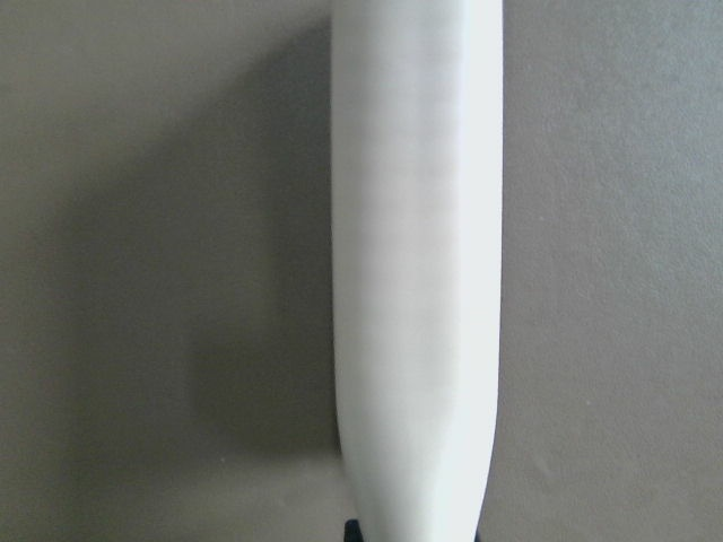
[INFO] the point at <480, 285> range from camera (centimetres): 14
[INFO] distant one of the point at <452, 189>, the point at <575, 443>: point at <575, 443>
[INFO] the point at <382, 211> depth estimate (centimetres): 14
